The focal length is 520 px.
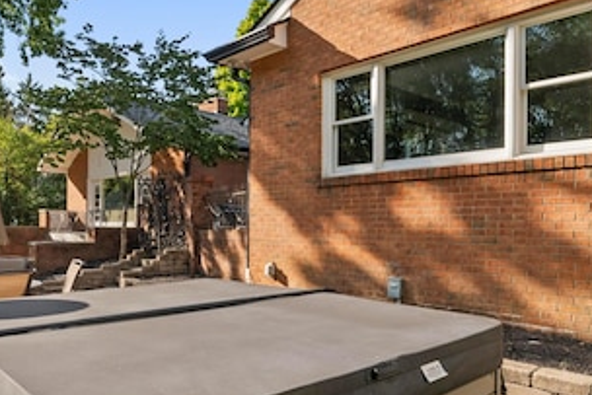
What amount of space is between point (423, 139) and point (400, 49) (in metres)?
1.14

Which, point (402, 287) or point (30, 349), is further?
point (402, 287)

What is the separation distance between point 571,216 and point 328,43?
146 inches

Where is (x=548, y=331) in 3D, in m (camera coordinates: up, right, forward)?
(-1.34, 2.34, 5.75)

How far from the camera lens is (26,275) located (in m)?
6.03

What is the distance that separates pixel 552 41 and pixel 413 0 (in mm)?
1597

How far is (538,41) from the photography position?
6.17m

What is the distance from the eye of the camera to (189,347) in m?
2.22

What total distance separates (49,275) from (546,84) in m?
10.1

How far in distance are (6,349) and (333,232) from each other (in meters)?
5.81

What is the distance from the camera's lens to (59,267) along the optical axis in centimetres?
1172

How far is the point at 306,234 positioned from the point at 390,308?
4370 mm

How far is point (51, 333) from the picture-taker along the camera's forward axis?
227 cm

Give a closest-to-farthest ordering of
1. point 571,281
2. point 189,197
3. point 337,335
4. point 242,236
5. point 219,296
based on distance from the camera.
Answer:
point 337,335 < point 219,296 < point 571,281 < point 242,236 < point 189,197

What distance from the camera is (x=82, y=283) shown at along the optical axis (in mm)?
9776

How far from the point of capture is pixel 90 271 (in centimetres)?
1016

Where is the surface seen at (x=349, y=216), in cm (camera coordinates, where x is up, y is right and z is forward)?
(-29, 62, 736)

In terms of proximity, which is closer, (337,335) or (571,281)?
(337,335)

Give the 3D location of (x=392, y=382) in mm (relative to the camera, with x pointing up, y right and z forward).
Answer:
(-739, 351, 2165)

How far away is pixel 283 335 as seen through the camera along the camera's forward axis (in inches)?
100

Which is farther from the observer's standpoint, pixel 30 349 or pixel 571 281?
pixel 571 281

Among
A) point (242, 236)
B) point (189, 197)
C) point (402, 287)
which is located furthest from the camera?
point (189, 197)

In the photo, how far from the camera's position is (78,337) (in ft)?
7.36
